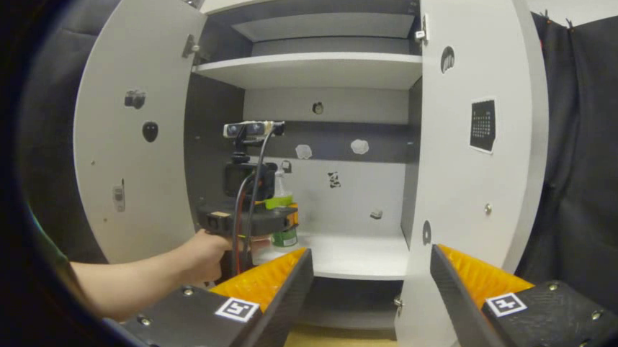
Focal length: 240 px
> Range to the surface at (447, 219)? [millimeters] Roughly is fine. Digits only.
200
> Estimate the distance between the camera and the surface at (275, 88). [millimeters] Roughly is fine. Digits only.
639
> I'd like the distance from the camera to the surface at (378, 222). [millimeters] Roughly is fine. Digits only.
656
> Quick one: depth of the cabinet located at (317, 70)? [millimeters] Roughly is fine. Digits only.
438
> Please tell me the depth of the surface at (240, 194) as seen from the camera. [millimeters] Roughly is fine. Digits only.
299
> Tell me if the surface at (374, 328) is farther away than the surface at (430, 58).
Yep.
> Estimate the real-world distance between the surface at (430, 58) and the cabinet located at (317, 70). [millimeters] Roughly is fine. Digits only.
248
